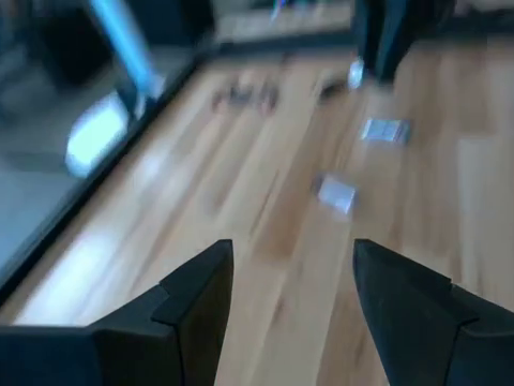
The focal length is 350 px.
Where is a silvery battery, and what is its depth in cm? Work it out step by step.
Position in the image: (382, 130)
Edge pixels: (363, 128), (410, 133)
Apparent size = √((410 - 363)² + (133 - 128)²) = 47 px
True size ≈ 5.0 cm
Depth = focal length × true size / apparent size = 350 × 5.0 / 47 = 37.2 cm
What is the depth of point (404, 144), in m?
0.361
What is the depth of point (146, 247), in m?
0.353
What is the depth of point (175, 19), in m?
2.893
